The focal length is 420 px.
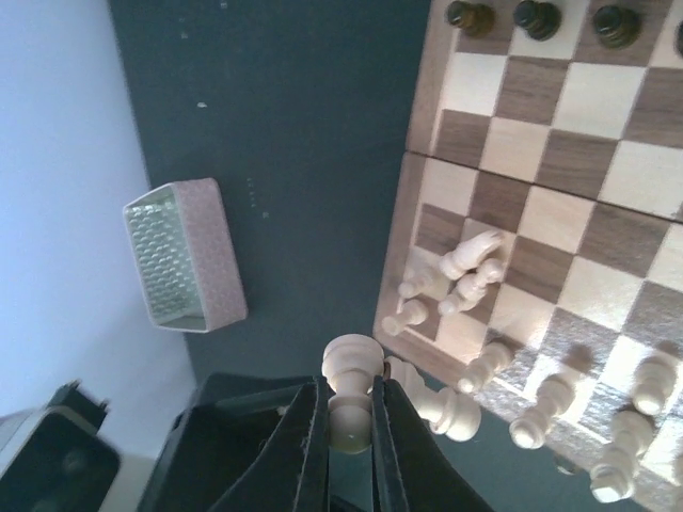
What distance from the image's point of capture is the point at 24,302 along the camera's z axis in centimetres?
56.4

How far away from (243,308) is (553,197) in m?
0.368

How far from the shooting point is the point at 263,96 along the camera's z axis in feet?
1.272

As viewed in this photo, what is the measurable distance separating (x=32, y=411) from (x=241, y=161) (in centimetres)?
31.8

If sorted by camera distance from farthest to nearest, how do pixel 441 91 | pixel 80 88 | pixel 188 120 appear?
pixel 80 88, pixel 188 120, pixel 441 91

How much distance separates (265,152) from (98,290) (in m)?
0.398

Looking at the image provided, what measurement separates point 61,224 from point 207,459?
549 millimetres

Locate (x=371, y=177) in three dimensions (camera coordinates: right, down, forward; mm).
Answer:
(27, -61, 319)

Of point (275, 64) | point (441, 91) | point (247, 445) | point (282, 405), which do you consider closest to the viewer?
point (282, 405)

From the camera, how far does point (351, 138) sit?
32.4cm

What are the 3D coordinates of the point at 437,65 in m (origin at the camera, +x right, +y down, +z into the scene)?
(0.057, -0.109, 0.236)

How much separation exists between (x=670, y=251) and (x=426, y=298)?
0.438 feet

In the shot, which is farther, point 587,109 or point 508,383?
point 508,383

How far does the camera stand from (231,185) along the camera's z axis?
0.458 m

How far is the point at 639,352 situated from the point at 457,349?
0.100 m

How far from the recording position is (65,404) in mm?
163

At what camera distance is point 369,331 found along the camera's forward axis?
0.356 m

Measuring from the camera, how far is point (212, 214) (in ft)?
1.542

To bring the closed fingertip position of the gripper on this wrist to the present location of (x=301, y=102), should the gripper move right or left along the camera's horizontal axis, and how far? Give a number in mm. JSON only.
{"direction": "left", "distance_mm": 33}

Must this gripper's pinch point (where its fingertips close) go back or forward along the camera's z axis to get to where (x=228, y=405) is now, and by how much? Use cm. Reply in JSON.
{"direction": "forward", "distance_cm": 9.5}

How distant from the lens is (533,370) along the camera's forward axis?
23.7cm

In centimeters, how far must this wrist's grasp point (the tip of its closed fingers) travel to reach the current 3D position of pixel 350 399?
0.4

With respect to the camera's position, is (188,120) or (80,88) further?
(80,88)

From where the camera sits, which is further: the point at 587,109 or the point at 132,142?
the point at 132,142

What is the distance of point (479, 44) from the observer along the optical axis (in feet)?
0.713

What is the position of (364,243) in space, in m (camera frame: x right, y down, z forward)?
(0.022, -0.011, 0.339)

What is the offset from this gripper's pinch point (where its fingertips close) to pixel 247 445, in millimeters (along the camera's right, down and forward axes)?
(-47, 60, 110)
